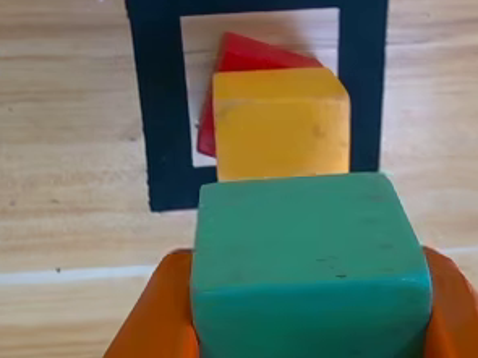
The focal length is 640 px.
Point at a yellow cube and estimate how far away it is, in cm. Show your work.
Pixel: (281, 119)
Opposite edges: (216, 127), (348, 119)
Size in the image = √((348 − 216)² + (127 − 119)²) = 132 px
True size ≈ 4.0 cm
Distance = focal length × true size ÷ size in the image = 640 × 4.0 ÷ 132 = 19.4 cm
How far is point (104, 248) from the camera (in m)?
0.29
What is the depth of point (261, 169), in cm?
19.5
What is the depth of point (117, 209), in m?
0.28
